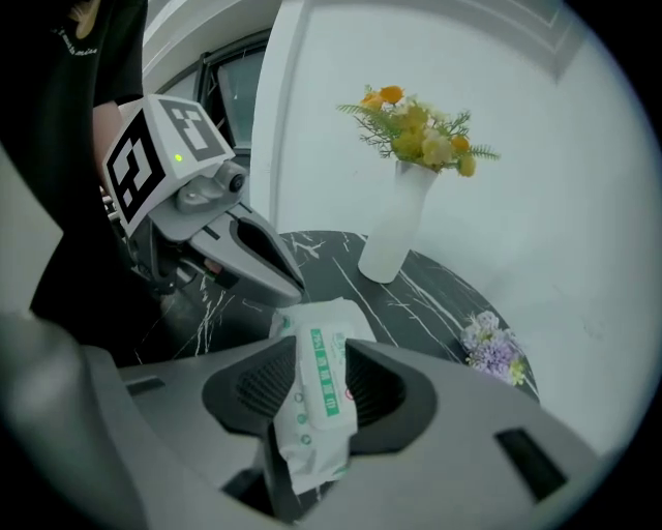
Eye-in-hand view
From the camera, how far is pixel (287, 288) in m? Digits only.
0.13
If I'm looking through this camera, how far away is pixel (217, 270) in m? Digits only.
0.10
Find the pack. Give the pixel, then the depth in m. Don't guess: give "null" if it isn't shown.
(321, 378), 0.12 m
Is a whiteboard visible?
no
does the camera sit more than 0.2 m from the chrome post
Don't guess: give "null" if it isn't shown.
null
